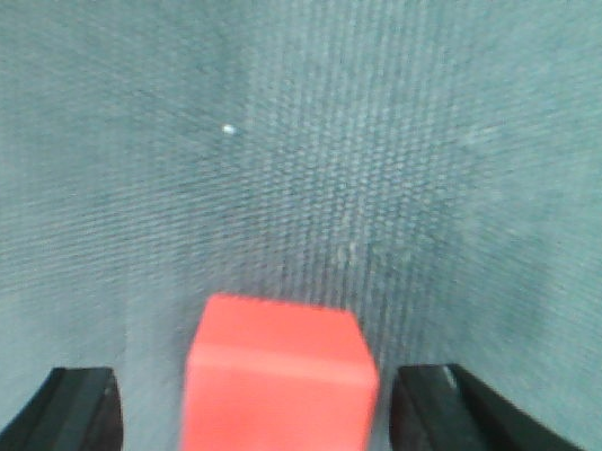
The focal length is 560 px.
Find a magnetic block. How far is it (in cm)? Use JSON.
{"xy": [276, 429], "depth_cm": 10.1}
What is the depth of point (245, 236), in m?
0.132
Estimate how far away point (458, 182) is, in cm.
12.5
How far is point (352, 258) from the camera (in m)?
0.132
